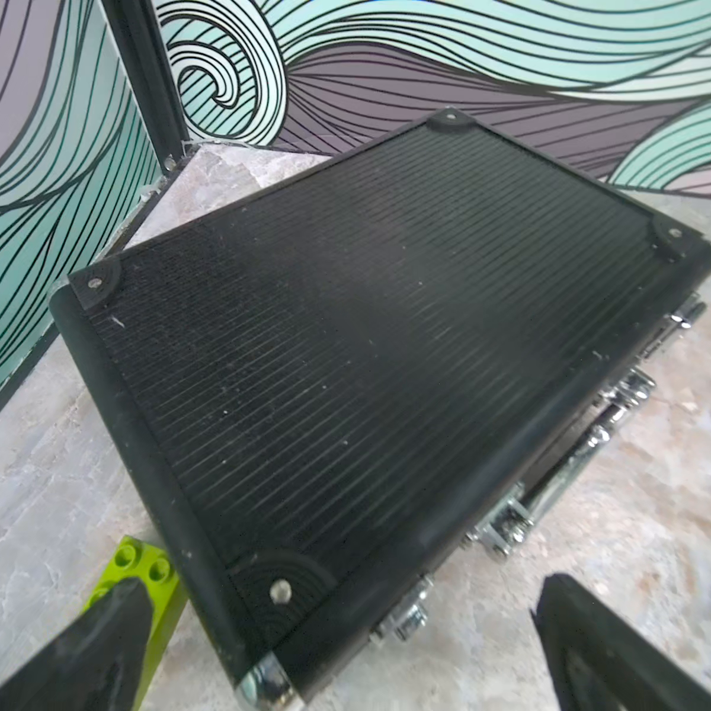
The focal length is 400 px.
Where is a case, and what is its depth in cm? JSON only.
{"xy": [365, 369], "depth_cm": 16.5}
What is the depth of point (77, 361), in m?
0.17
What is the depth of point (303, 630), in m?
0.12
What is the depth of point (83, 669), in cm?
7.0
